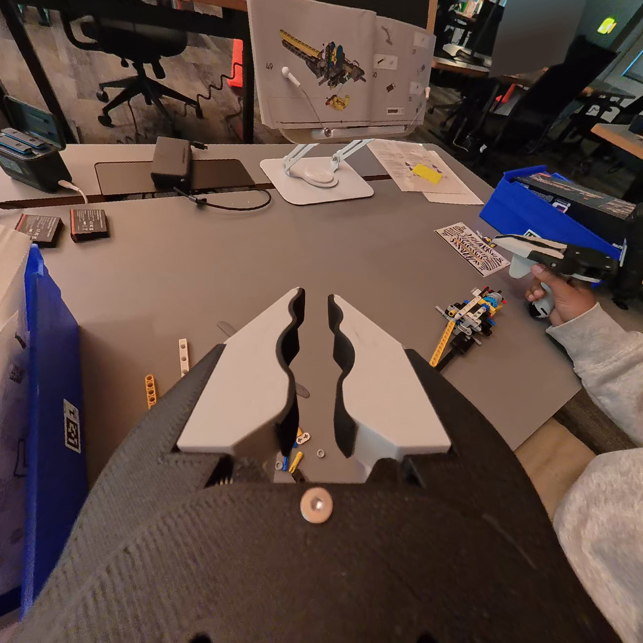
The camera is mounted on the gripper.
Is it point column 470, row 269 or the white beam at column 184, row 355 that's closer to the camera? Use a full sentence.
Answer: Between point column 470, row 269 and the white beam at column 184, row 355, the one more in the foreground is the white beam at column 184, row 355.
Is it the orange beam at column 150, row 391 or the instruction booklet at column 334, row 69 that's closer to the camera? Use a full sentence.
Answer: Between the orange beam at column 150, row 391 and the instruction booklet at column 334, row 69, the one more in the foreground is the orange beam.
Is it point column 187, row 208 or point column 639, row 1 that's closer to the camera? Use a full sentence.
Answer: Between point column 187, row 208 and point column 639, row 1, the one more in the foreground is point column 187, row 208.
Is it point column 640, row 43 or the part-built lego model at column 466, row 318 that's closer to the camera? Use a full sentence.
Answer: Between point column 640, row 43 and the part-built lego model at column 466, row 318, the one more in the foreground is the part-built lego model at column 466, row 318.
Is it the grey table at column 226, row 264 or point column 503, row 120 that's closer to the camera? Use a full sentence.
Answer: Between the grey table at column 226, row 264 and point column 503, row 120, the one more in the foreground is the grey table at column 226, row 264.
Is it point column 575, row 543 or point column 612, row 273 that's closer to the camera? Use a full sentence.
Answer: Between point column 575, row 543 and point column 612, row 273, the one more in the foreground is point column 575, row 543.
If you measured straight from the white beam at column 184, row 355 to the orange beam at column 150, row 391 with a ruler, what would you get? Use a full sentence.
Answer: The orange beam at column 150, row 391 lies at a distance from the white beam at column 184, row 355 of about 48 millimeters.
